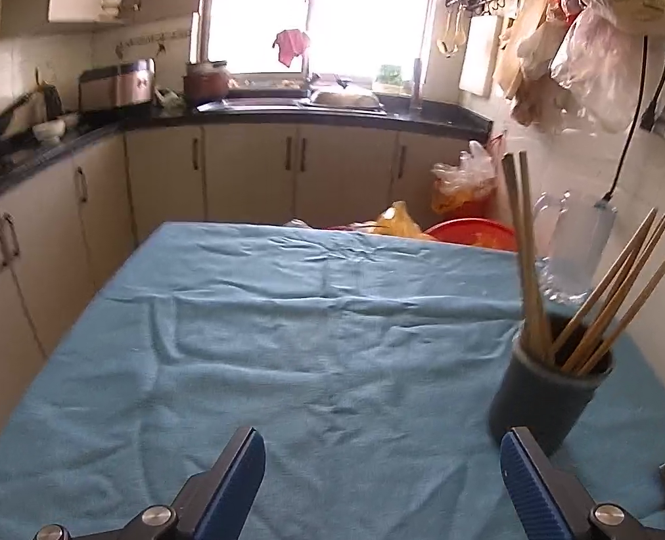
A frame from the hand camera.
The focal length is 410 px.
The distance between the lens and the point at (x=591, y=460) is 270 mm.
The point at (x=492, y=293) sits 507 mm from the camera.
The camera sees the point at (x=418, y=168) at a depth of 1477 mm.
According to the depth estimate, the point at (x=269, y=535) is 220 mm from the camera.
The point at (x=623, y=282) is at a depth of 265 mm.
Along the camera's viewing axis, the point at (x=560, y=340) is 288 mm out.
